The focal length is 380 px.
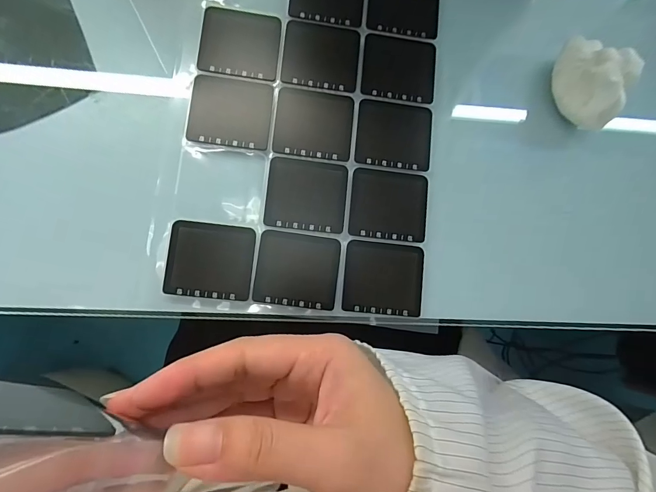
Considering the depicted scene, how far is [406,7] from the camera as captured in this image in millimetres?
291

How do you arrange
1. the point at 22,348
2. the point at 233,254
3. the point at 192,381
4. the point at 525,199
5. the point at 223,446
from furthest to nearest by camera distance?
the point at 22,348 > the point at 525,199 > the point at 233,254 > the point at 192,381 > the point at 223,446

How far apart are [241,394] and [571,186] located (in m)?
0.468

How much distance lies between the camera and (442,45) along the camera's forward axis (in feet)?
1.828

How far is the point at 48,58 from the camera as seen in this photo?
0.837 feet

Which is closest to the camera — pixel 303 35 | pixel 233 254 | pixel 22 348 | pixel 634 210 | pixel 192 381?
pixel 192 381

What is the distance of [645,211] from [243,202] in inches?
15.74

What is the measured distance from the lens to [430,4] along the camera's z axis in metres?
0.294

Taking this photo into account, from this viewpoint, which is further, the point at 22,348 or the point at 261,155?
the point at 22,348

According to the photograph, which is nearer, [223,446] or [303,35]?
[223,446]

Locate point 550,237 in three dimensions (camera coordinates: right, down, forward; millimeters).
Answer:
(292, -11, 500)

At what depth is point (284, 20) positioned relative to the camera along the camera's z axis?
27.8 centimetres

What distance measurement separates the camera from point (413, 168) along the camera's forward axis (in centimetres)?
27.7

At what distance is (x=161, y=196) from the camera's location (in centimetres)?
25.3

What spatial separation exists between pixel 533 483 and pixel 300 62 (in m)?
0.291

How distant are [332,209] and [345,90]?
90mm

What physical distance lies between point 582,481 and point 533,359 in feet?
1.669

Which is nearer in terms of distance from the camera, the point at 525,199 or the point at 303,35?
the point at 303,35

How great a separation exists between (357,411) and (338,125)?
7.77 inches

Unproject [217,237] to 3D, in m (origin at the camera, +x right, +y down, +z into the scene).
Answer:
(-0.075, -0.006, 0.254)

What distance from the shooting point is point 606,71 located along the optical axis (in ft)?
0.848

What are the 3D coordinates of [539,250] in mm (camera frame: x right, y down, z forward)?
(285, 6, 514)

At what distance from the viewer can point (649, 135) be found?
378 mm
